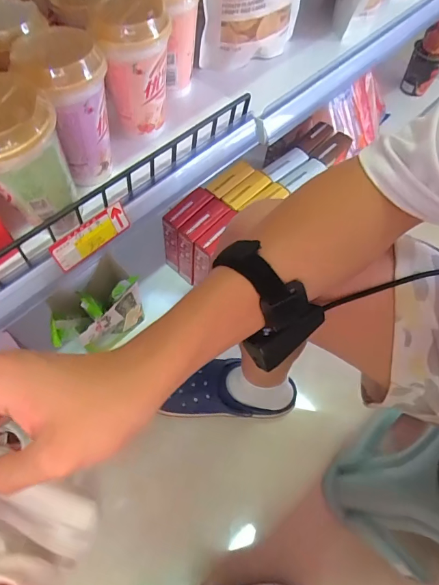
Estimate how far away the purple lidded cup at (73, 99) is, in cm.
37.6
